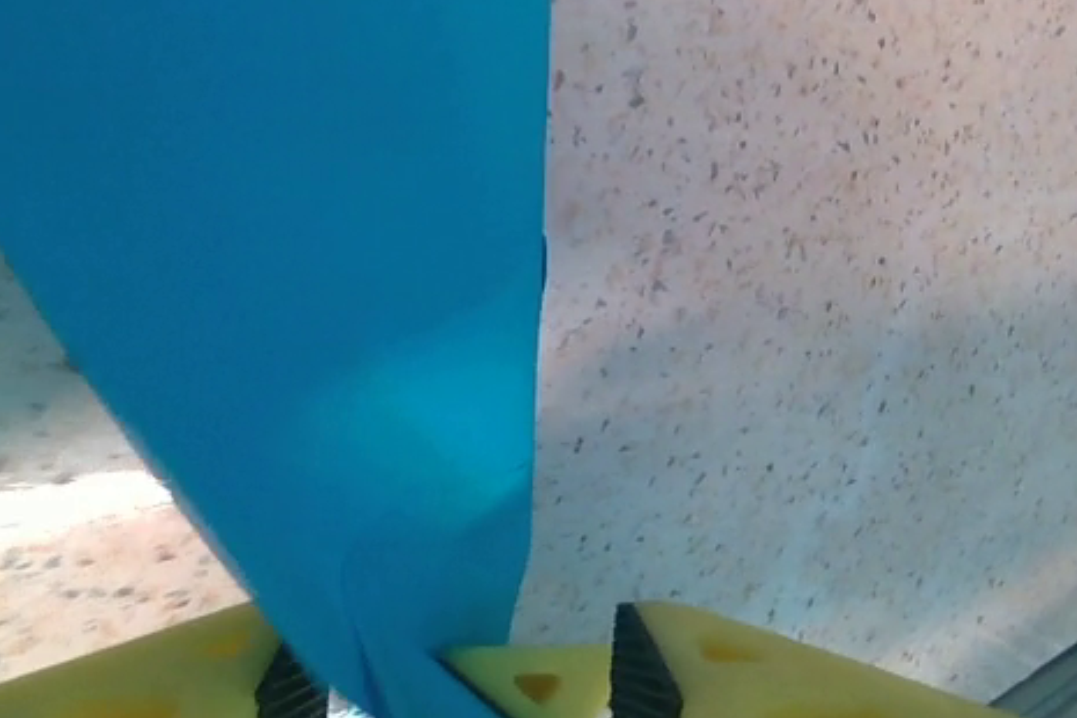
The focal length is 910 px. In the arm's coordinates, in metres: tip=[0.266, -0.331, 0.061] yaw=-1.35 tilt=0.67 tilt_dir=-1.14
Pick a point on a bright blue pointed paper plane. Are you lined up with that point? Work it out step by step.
Bright blue pointed paper plane: at (214, 8)
Going straight down, the gripper lands at: (289, 476)
Offset right in the picture ≈ -0.004 m
Offset up in the picture ≈ 0.061 m
Picture right, in the arm's axes = (cos(yaw), sin(yaw)) = (cos(-1.35), sin(-1.35)) = (0.219, -0.976)
Picture up, in the arm's axes = (-sin(yaw), cos(yaw)) = (0.976, 0.219)
Move = offset right · picture right + offset up · picture up = -0.004 · (0.219, -0.976) + 0.061 · (0.976, 0.219) = (0.059, 0.017) m
Goal = tip + move = (0.266, -0.331) + (0.059, 0.017) = (0.325, -0.314) m
Length of the move = √(0.059² + 0.017²) = 0.061 m
Lined up (within 0.02 m)? 0.061 ≥ 0.02, so no
